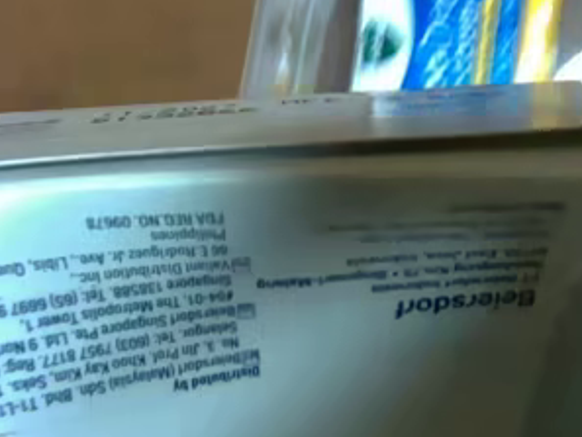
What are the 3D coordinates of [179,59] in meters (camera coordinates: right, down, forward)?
(-0.057, -0.082, 0.332)

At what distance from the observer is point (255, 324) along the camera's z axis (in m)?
0.062

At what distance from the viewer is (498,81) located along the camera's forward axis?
0.234 m

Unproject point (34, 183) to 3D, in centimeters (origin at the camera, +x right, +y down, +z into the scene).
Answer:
(-2.3, -0.3, 5.8)

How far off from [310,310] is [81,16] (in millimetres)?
336

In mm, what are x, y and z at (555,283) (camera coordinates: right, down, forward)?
(27, 6, 62)

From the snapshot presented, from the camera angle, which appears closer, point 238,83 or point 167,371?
point 167,371

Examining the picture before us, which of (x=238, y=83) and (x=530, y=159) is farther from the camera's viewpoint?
(x=238, y=83)

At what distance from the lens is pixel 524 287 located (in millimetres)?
62

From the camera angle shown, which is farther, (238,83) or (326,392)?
(238,83)

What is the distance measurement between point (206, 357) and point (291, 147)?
0.022 m

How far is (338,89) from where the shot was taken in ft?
0.983

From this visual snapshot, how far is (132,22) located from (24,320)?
1.014 ft

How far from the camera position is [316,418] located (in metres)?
0.066

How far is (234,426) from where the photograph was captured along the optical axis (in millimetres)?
66

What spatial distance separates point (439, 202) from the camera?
0.060 meters

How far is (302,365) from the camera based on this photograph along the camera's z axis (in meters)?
0.064

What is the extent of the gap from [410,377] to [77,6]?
344 millimetres

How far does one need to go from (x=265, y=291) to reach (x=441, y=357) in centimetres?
1.9

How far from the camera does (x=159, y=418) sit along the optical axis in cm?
6.5
